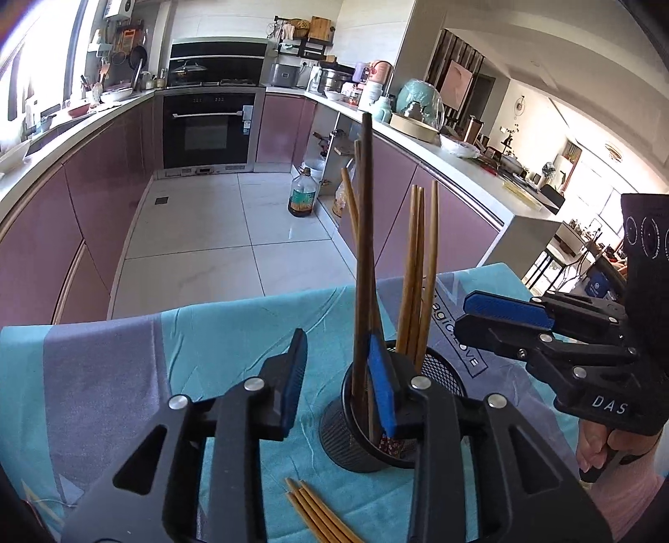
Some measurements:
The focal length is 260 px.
**Judge whether the spot at [305, 462] lies more than 30 cm away from the camera.**
No

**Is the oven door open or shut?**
The oven door is shut.

**Is the spot at [172, 243] set back farther from the camera than the dark chopstick at [365, 267]?**
Yes

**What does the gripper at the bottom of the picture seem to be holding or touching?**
A dark brown chopstick, it seems

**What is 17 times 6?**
102

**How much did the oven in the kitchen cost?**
Can't tell from the photo

